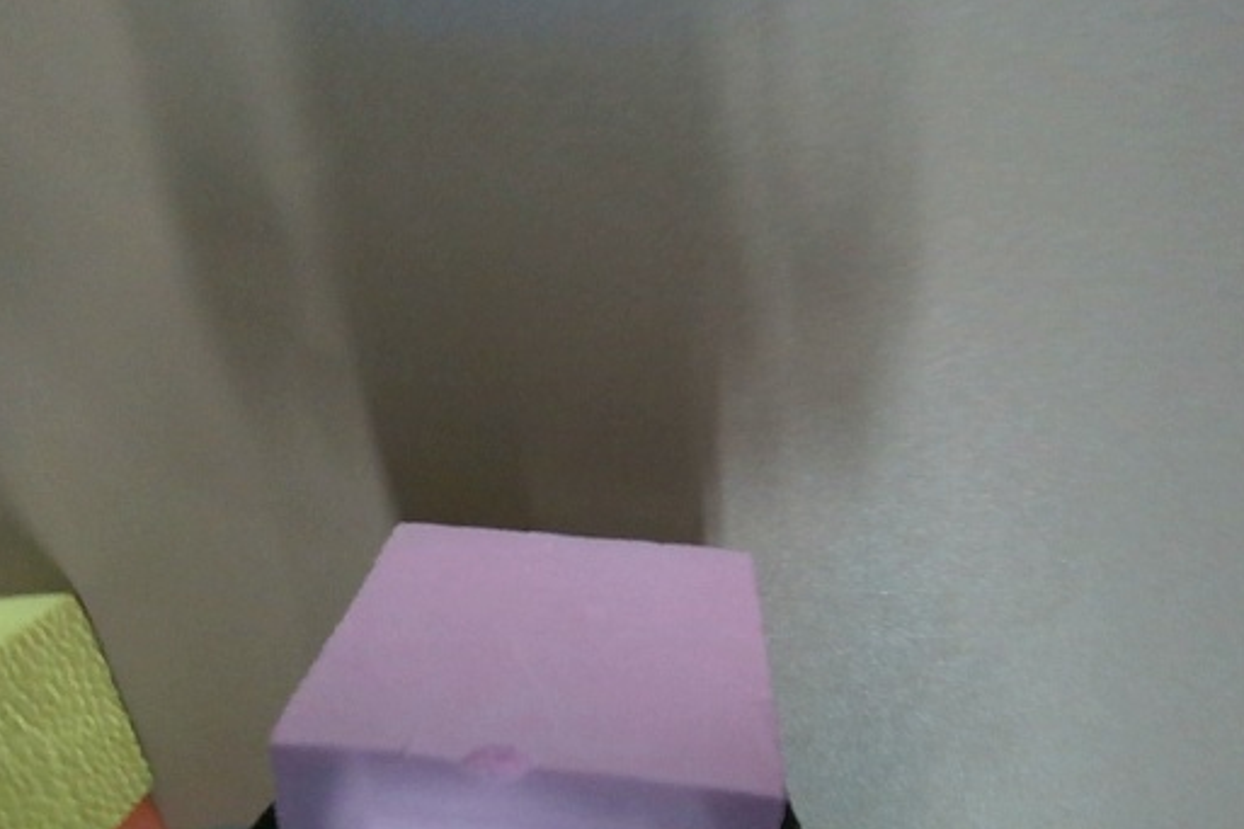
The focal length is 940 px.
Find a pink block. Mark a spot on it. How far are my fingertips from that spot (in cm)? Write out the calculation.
Where the fingertips would meet: pixel (545, 808), depth ≈ 16.4 cm
Pink block: pixel (529, 772), depth ≈ 11.0 cm
Forward = object depth - fingertip depth = 11.0 - 16.4 = -5.4 cm
Right of the fingertips ≈ 0.2 cm
Down from the fingertips ≈ -2.5 cm
Total distance = √(forward² + right² + down²) = √((-5.4)² + 0.2² + (-2.5)²) = 6.0 cm
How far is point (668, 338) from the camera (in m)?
0.187
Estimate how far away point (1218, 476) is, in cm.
17.9
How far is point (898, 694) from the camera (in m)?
0.205
